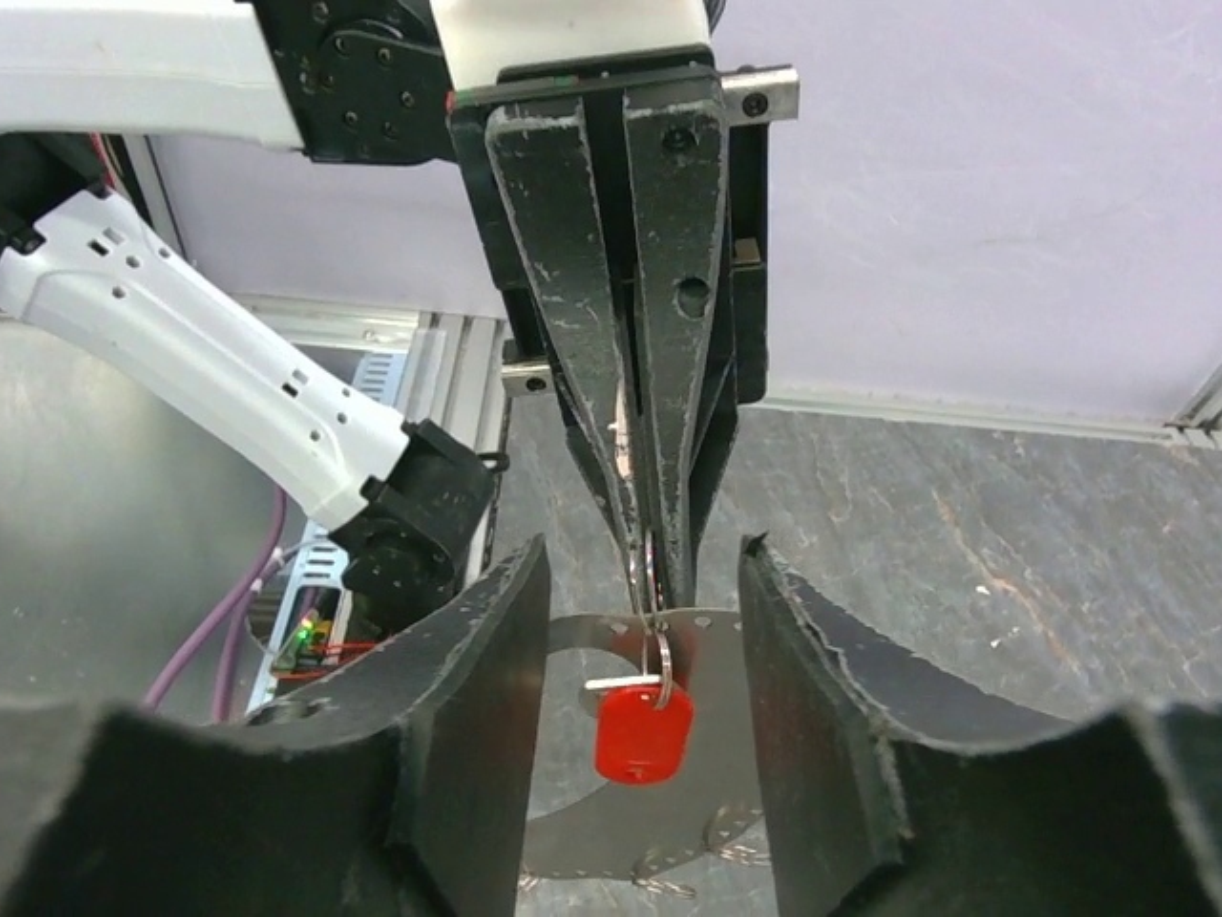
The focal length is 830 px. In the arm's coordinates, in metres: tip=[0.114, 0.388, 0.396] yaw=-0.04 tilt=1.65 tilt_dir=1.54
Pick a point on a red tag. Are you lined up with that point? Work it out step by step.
Red tag: pixel (642, 734)
Going straight down, the gripper lands at: (608, 697)
Offset right in the image ≈ 0.009 m
Offset up in the image ≈ -0.005 m
Image right, in the arm's axes = (cos(yaw), sin(yaw)) = (cos(-0.04), sin(-0.04)) = (0.999, -0.040)
Image up, in the arm's axes = (-sin(yaw), cos(yaw)) = (0.040, 0.999)
Move = offset right × image right + offset up × image up = 0.009 × (0.999, -0.040) + (-0.005) × (0.040, 0.999) = (0.009, -0.005) m
Goal = tip + move = (0.114, 0.388) + (0.009, -0.005) = (0.123, 0.383) m
Distance to move = √(0.009² + (-0.005)²) = 0.010 m
Lined up (within 0.02 m)? 0.010 < 0.02, so yes
